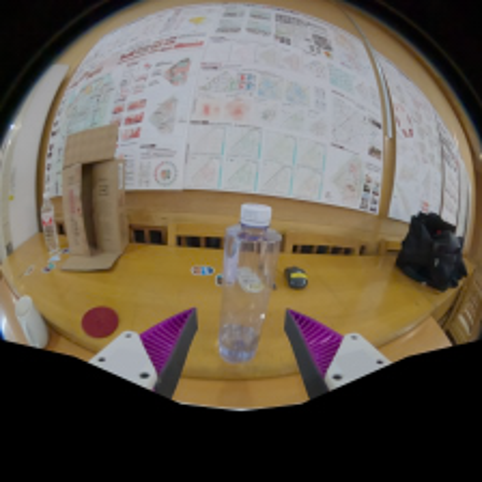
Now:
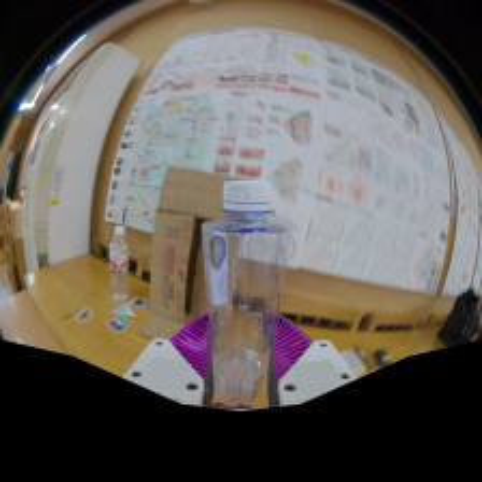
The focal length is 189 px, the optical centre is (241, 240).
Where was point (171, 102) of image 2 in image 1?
[85, 87]
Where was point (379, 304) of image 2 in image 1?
[293, 221]
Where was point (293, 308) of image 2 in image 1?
[189, 231]
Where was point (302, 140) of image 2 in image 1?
[178, 81]
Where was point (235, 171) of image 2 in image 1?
[124, 122]
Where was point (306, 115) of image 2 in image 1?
[185, 61]
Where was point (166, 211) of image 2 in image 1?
[68, 166]
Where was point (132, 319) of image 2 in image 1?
[57, 262]
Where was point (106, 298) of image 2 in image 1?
[45, 254]
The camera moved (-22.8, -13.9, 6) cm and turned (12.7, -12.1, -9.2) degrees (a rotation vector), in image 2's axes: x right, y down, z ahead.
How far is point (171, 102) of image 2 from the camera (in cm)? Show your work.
Match in image 1: (85, 87)
Lens distortion: too large to triangulate
Depth by eye ≈ 59.1 cm
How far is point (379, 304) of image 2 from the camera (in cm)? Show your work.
Match in image 1: (293, 221)
Lens distortion: too large to triangulate
Depth by eye ≈ 57.2 cm
